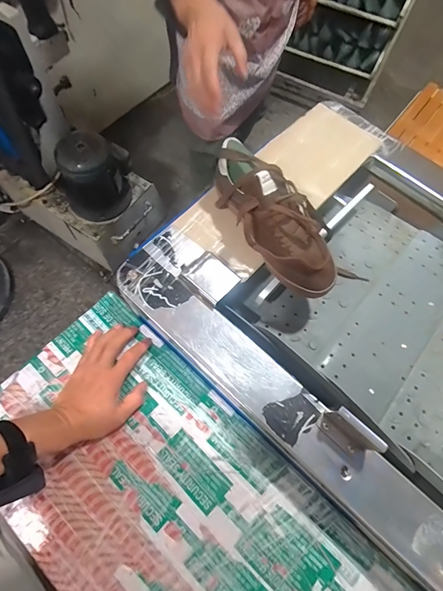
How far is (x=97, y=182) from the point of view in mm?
1101

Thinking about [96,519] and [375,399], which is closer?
[96,519]

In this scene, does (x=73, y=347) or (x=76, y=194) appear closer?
(x=73, y=347)

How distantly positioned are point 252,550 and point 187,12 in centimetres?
80.5

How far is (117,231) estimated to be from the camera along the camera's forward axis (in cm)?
117.2

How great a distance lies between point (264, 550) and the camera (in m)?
0.450

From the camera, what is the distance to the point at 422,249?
622mm

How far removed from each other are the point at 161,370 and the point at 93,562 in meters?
0.262

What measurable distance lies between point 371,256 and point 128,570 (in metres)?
0.626

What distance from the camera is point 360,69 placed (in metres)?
1.523

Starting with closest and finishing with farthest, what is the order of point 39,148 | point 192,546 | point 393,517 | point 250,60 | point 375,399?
point 393,517, point 192,546, point 375,399, point 250,60, point 39,148

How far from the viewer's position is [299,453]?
0.430 metres

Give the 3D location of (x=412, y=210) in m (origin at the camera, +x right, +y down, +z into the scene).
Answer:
(0.469, -0.210, 0.810)

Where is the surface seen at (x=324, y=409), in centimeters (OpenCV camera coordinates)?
(14.1, 15.5, 44.9)

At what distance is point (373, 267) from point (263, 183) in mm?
293

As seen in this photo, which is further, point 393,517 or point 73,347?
point 73,347

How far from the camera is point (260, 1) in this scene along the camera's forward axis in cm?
73.6

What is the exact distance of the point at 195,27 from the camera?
1.659ft

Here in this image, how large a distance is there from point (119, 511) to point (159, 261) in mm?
365

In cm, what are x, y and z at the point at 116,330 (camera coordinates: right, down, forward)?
(-17.1, 5.7, 53.8)

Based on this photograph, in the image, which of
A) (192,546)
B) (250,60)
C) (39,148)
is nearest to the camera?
(192,546)

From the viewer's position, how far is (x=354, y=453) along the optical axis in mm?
429

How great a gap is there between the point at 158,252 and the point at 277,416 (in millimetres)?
308
